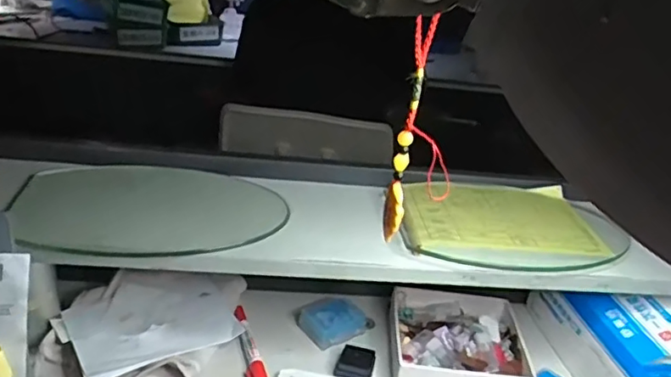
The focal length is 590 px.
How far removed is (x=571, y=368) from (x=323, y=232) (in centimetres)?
29.6

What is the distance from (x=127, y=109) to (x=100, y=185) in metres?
1.569

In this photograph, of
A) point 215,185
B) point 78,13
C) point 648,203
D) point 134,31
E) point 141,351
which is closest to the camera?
point 648,203

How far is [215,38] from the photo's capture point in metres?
1.731

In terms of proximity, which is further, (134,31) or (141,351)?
(134,31)

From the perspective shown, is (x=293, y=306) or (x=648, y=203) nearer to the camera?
(x=648, y=203)

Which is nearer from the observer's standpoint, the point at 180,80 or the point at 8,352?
the point at 8,352

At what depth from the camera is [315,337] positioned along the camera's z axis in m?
0.596

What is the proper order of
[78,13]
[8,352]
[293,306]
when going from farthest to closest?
1. [78,13]
2. [293,306]
3. [8,352]

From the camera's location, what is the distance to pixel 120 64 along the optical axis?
6.384ft

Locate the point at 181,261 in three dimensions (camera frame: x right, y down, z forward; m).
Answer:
(-0.122, 0.057, 0.470)

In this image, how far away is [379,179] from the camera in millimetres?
592

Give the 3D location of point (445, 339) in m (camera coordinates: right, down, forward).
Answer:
(0.107, 0.146, 0.571)

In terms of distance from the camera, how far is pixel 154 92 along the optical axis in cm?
197.8

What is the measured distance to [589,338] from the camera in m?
0.564

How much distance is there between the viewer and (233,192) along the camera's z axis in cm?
56.7

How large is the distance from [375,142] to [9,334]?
920 millimetres

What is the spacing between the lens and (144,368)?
523 mm

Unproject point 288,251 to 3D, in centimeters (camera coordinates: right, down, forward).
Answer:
(-3.8, 5.2, 48.5)

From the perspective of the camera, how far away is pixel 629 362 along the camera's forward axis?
0.505m

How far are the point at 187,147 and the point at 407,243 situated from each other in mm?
1659

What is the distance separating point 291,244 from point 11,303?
0.213m

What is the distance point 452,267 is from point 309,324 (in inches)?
7.15
